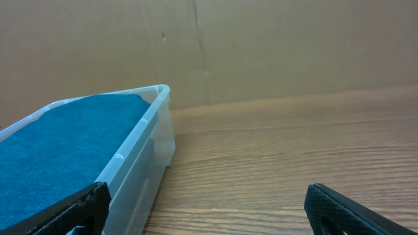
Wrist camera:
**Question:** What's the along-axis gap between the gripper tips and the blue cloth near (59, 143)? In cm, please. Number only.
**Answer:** 17.1

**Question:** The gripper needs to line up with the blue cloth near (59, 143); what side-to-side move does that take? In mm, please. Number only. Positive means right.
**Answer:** -201

